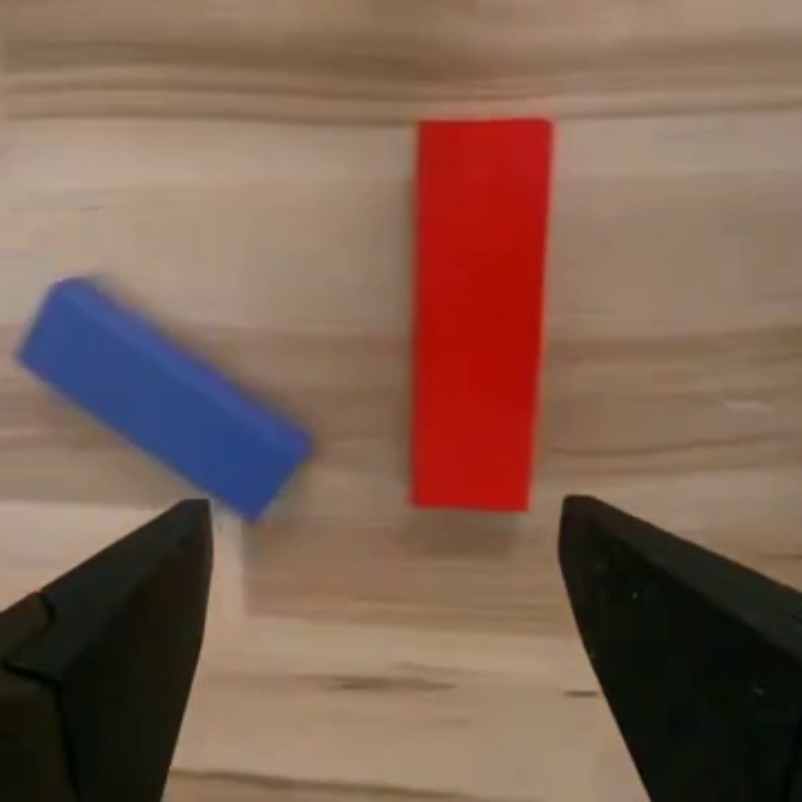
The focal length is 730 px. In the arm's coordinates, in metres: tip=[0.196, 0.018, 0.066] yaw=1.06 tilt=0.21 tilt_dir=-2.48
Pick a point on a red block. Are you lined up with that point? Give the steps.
Red block: pixel (477, 313)
Going straight down, the gripper lands at: (425, 404)
Offset right in the picture: about 0.011 m
Offset up in the picture: about 0.022 m
Picture right, in the arm's axes = (cos(yaw), sin(yaw)) = (cos(1.06), sin(1.06)) = (0.489, 0.872)
Picture up, in the arm's axes = (-sin(yaw), cos(yaw)) = (-0.872, 0.489)
Move = offset right * picture right + offset up * picture up = 0.011 * (0.489, 0.872) + 0.022 * (-0.872, 0.489) = (-0.014, 0.020) m
Target = tip + move = (0.196, 0.018) + (-0.014, 0.020) = (0.182, 0.038) m
Distance to move = sqrt((-0.014)^2 + 0.020^2) = 0.024 m
Lined up (within 0.02 m)? 0.024 >= 0.02, so no
